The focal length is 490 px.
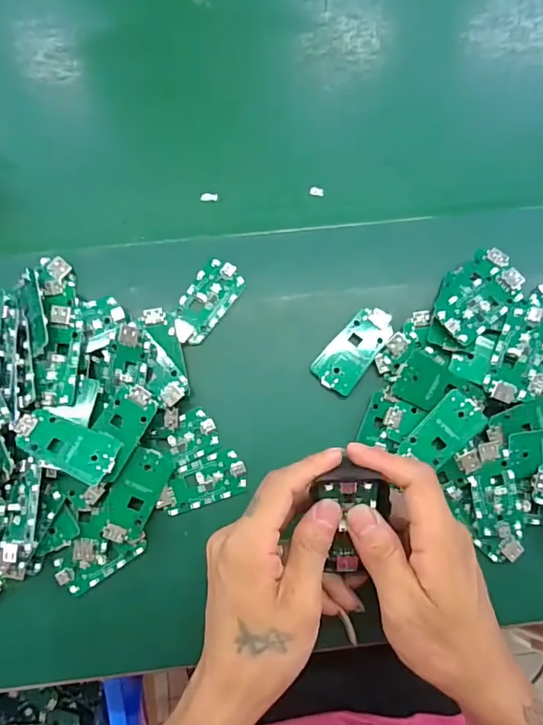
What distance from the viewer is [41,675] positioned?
12.05 inches

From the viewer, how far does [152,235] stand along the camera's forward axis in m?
0.384

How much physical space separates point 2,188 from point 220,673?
1.232 feet

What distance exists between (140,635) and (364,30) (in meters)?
0.482

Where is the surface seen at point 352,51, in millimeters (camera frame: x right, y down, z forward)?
(65, -238, 430)

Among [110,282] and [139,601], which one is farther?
[110,282]

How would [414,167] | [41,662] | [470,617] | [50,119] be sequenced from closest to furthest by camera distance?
[470,617] → [41,662] → [414,167] → [50,119]

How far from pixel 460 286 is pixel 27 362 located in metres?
0.294

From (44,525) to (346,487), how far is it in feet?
0.660

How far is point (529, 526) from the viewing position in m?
0.324

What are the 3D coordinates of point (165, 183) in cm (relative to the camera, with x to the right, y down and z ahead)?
(-7.9, -13.1, 40.5)

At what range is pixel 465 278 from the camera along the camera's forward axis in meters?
0.351

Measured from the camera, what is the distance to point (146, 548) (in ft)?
1.055

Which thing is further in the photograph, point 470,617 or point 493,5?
point 493,5

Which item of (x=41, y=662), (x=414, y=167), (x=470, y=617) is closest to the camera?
(x=470, y=617)

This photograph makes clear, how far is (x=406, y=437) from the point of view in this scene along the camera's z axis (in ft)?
1.068

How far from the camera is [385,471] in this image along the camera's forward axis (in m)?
0.263

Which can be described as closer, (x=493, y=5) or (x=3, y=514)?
(x=3, y=514)

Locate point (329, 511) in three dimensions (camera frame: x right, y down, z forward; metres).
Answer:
(0.032, 0.083, 0.259)

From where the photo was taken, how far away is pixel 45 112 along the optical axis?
456 millimetres

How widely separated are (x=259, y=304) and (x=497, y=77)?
0.266 metres

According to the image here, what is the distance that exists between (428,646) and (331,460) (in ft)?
0.356

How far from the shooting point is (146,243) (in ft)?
1.252
